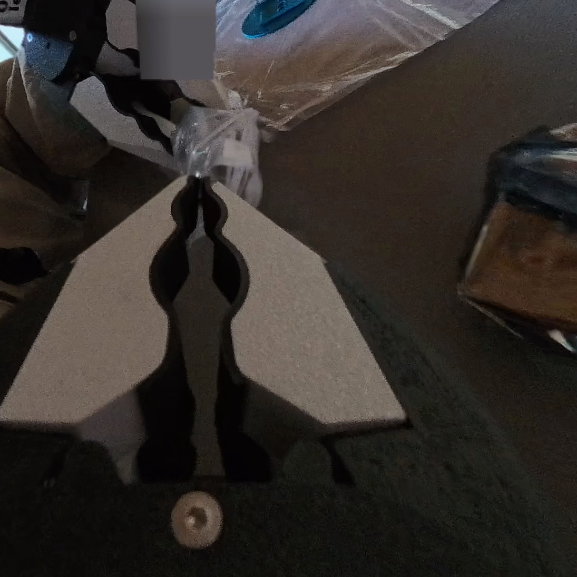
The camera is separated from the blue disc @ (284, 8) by 35.8 centimeters.
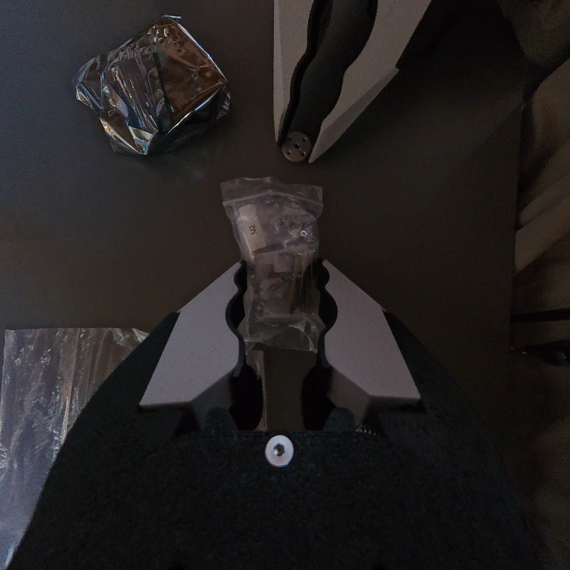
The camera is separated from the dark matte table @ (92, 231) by 16.4 centimeters.
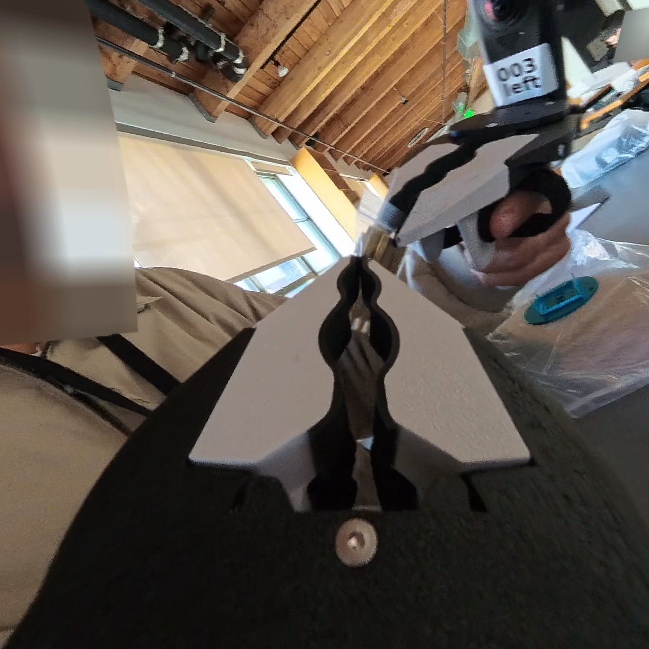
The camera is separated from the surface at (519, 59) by 19.3 centimeters.
